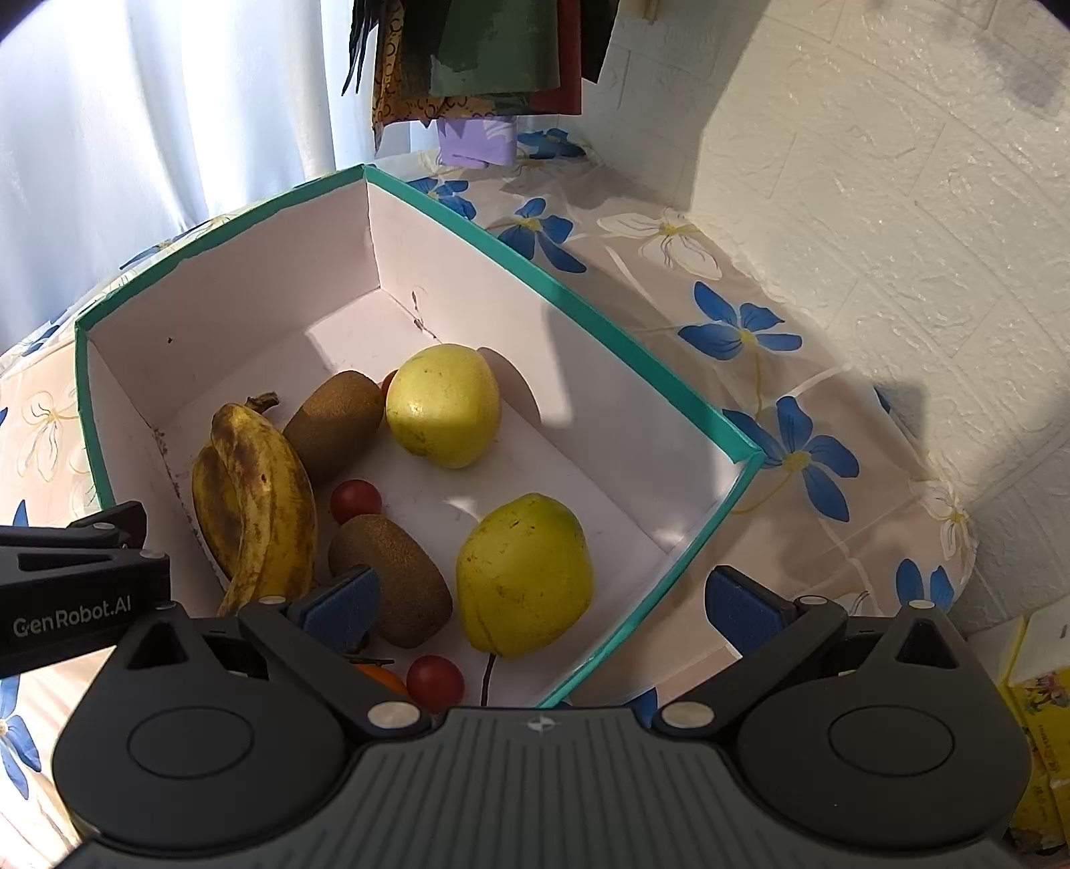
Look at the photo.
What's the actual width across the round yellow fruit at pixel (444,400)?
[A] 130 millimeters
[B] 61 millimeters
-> [B] 61 millimeters
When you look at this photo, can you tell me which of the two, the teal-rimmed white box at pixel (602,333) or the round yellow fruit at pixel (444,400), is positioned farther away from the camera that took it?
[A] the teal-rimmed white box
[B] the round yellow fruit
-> [B] the round yellow fruit
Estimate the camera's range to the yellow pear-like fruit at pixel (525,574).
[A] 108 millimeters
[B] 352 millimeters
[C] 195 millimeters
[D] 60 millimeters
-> [C] 195 millimeters
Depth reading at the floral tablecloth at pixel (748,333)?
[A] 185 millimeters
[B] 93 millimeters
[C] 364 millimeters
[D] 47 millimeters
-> [C] 364 millimeters
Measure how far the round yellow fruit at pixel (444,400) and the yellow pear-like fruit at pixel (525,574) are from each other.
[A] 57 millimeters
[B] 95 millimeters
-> [B] 95 millimeters
